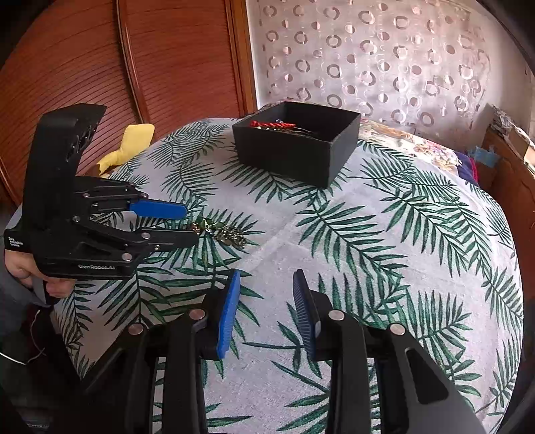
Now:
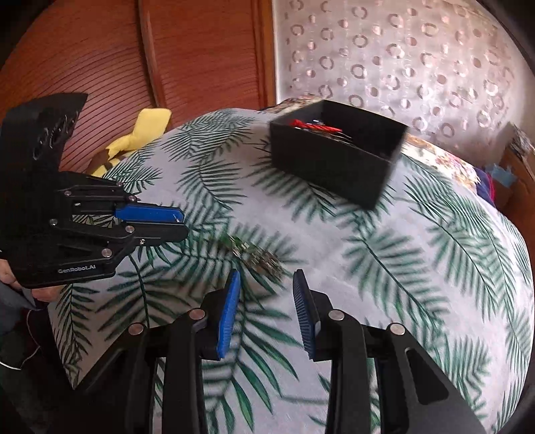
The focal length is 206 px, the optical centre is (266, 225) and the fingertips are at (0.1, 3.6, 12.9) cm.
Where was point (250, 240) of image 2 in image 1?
[220, 220]
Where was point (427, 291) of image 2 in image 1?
[382, 250]
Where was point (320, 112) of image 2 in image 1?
[283, 112]
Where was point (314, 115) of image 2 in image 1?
[277, 115]
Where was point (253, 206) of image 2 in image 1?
[223, 195]
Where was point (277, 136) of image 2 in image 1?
[238, 136]
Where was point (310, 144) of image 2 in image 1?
[267, 139]
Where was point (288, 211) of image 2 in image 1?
[252, 196]
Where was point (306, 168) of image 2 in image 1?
[266, 160]
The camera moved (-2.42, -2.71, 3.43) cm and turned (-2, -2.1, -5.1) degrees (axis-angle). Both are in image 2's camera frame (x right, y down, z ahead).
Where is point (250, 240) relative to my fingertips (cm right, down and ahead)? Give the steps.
Same point in image 1: (220, 220)
Lens distortion: small
Without the rotation = (220, 220) rotated by (2, 2.1, 5.1) degrees = (229, 209)
Shift in y = 209 - 240 = -31 px
Pixels from centre = 209 - 225 = -16 px
Depth = (focal length * move down - pixels from centre * move ahead) / shift = (206 * (-2.71) - (-16) * 3.43) / (-31) = (-558.26 - (-54.88)) / (-31) = -503.38 / (-31) = 16.2 cm
Right of the camera = (x - centre x) * depth / focal length = (250 - 266) * 16.2 / 206 = -1.3 cm
Down from the camera = (y - centre y) * depth / focal length = (240 - 225) * 16.2 / 206 = 1.2 cm
From the fingertips = (right, down, depth) - fingertips = (-1.3, 1.2, 16.2) - (0.1, 3.6, 12.9) = (-1.4, -2.4, 3.3) cm
Would the fingertips close on that exact spot? no
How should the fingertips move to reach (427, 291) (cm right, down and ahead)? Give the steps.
Same point in image 1: (382, 250)
Lens distortion: too large to triangulate
Depth: about 11.9 cm
Right of the camera: about 12.7 cm
Down from the camera: about 5.2 cm
From the fingertips = (right, down, depth) - fingertips = (12.7, 5.2, 11.9) - (0.1, 3.6, 12.9) = (12.6, 1.6, -1.0) cm
Would the fingertips close on that exact spot? no
